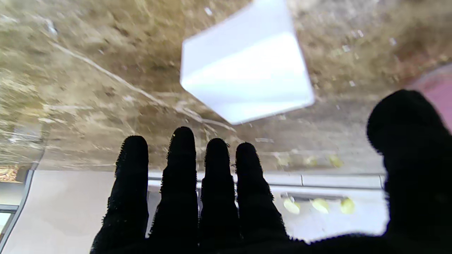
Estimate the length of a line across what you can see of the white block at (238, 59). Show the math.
Real size: about 6.4 cm
Edge pixels: (227, 18), (256, 119)
Apparent size = sqrt((256 - 227)^2 + (119 - 18)^2) = 105 px
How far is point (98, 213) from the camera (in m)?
0.490
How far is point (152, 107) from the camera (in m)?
0.178
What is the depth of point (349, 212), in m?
0.549
